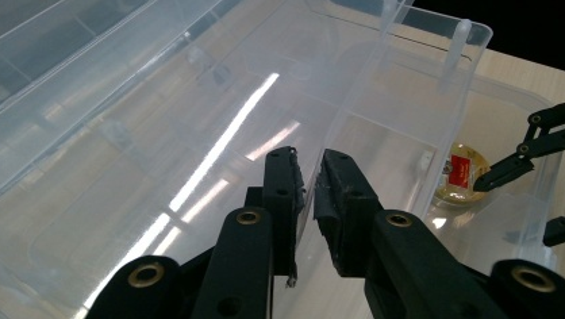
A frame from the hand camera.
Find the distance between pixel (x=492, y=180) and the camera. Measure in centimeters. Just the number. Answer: 23.3
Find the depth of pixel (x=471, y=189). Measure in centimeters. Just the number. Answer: 28.3
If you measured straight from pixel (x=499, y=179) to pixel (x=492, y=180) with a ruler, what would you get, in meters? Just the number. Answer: 0.005
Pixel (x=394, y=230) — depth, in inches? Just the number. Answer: 2.7
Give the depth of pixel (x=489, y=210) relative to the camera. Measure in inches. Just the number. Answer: 11.5
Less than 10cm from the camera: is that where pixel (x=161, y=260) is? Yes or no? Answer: yes
